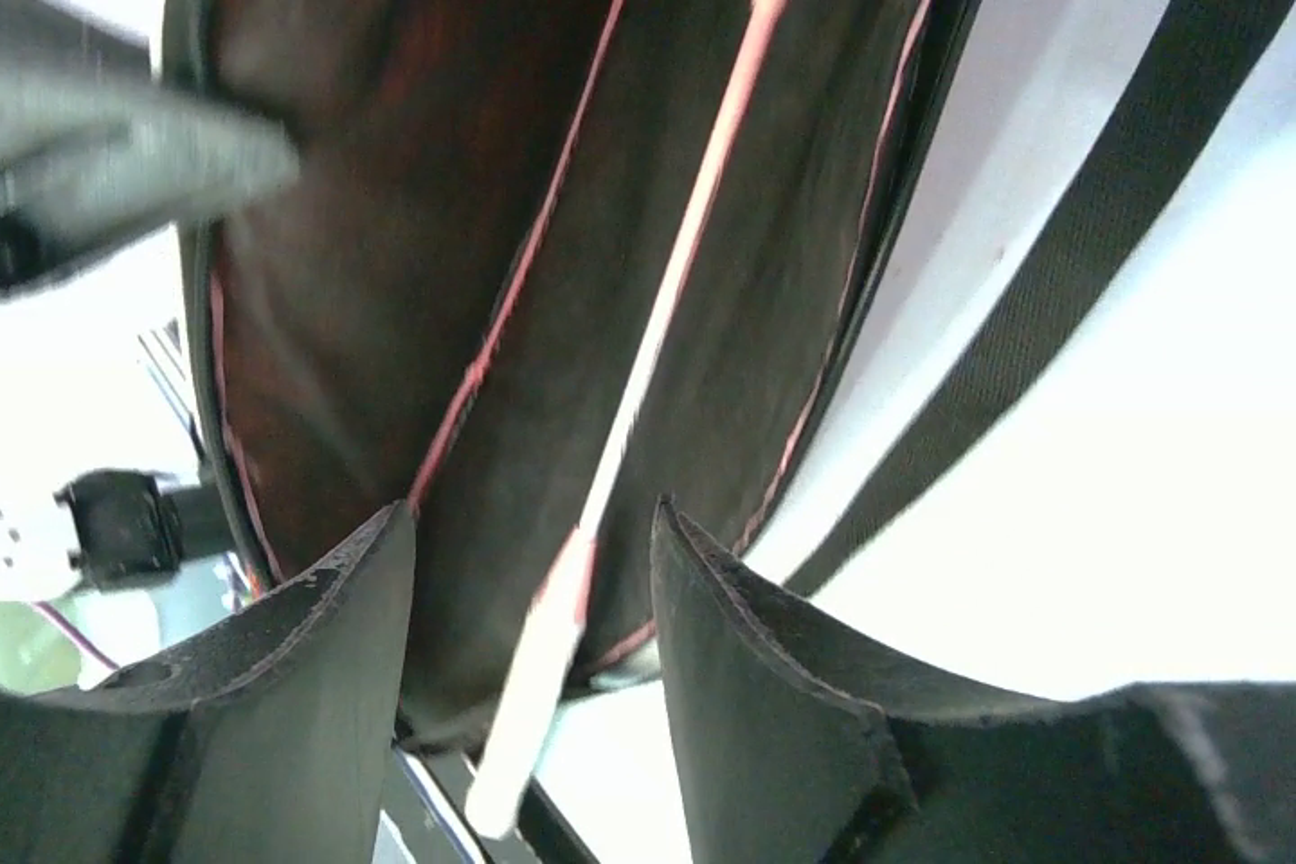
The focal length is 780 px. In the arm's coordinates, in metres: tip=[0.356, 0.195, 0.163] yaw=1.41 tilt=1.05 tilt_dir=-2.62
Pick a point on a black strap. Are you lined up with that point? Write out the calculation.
Black strap: pixel (1214, 35)
Going straight down, the gripper lands at: (878, 435)
Gap right in the picture ≈ 0.074 m
Gap up in the picture ≈ 0.102 m
Picture right, in the arm's axes = (cos(yaw), sin(yaw)) = (cos(1.41), sin(1.41)) = (0.160, 0.987)
Picture up, in the arm's axes = (-sin(yaw), cos(yaw)) = (-0.987, 0.160)
Move = gap right × picture right + gap up × picture up = 0.074 × (0.160, 0.987) + 0.102 × (-0.987, 0.160) = (-0.089, 0.089) m
New position = tip + move = (0.356, 0.195) + (-0.089, 0.089) = (0.267, 0.284) m
Length of the move = √((-0.089)² + 0.089²) = 0.126 m
Lined up (within 0.02 m)? 0.126 ≥ 0.02, so no
